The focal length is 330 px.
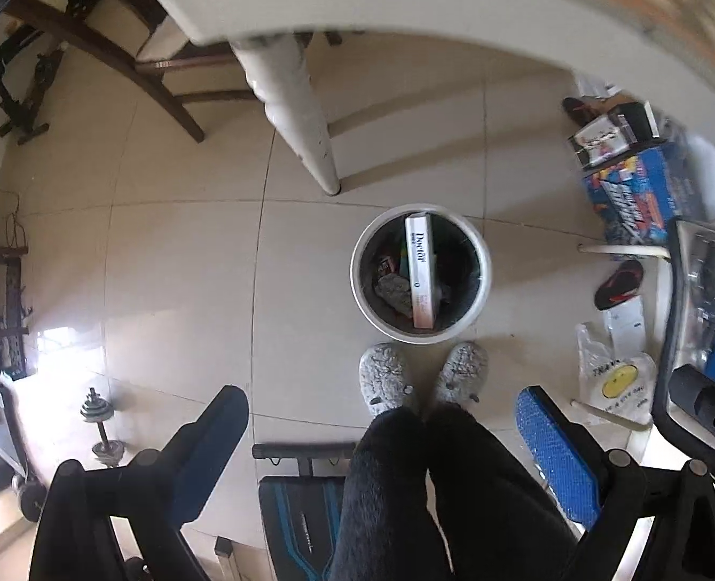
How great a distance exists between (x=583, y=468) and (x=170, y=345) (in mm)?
1008

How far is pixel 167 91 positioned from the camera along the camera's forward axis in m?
0.576

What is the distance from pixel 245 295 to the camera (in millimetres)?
836

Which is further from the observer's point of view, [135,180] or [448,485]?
[135,180]

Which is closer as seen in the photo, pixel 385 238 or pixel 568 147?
pixel 385 238

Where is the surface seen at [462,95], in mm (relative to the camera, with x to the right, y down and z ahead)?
(295, -572, 798)

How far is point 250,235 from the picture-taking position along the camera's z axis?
0.832m

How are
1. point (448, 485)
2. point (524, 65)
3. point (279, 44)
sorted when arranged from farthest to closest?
point (524, 65)
point (448, 485)
point (279, 44)

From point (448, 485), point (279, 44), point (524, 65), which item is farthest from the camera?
point (524, 65)

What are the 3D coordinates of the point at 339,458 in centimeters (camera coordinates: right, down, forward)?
(-5.5, 46.6, 82.4)

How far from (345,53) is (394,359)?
897 mm

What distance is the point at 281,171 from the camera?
0.825m

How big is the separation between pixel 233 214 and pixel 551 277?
35.34 inches

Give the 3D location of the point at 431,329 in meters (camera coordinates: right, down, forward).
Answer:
(0.135, 0.072, 0.588)

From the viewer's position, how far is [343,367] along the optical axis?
83.0cm

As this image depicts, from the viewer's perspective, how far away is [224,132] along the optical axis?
2.721ft

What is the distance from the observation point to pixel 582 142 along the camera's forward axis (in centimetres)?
71.8

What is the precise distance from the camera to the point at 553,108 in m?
0.784

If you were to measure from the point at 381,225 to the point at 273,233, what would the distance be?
0.373m

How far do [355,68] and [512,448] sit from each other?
1226mm

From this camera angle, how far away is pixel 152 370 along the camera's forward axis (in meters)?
0.855

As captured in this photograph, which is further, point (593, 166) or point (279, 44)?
point (593, 166)

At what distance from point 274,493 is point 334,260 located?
2.163 feet
